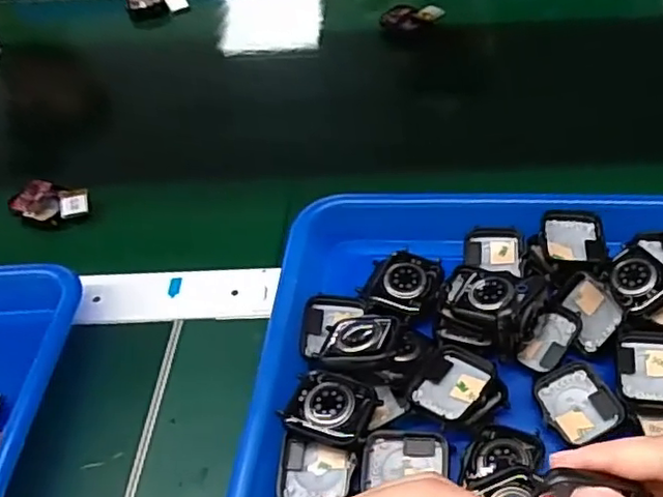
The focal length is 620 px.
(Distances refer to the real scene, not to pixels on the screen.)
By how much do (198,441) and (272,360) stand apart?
0.074m

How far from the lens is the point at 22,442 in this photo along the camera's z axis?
0.354 metres

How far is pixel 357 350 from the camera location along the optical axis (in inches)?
12.66

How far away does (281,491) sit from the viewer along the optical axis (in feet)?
0.980

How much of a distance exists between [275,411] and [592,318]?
0.580 feet

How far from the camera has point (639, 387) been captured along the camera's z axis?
11.39 inches

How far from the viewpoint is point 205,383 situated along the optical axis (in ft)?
1.273

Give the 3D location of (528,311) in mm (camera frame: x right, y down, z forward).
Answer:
(103, 33, 310)

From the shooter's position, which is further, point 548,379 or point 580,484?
point 548,379

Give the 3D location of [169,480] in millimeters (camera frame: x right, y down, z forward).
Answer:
(-82, 123, 338)

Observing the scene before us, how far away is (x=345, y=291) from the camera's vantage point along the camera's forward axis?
1.254 feet

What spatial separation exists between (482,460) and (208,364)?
18.4 centimetres

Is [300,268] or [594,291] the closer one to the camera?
[594,291]

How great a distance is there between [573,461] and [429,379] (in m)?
0.113

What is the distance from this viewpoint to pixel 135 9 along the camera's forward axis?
2.312ft

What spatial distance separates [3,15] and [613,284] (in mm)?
1373

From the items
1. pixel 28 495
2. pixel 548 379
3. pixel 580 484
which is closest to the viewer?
pixel 580 484

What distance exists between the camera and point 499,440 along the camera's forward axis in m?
0.289

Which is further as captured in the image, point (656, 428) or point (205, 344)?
point (205, 344)

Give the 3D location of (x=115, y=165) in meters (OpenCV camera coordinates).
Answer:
(-0.507, -0.192, 1.682)

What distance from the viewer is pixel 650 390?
28.6 cm

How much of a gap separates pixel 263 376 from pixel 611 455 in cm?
17.6

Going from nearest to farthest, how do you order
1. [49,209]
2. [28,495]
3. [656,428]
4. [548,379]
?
[656,428]
[548,379]
[28,495]
[49,209]
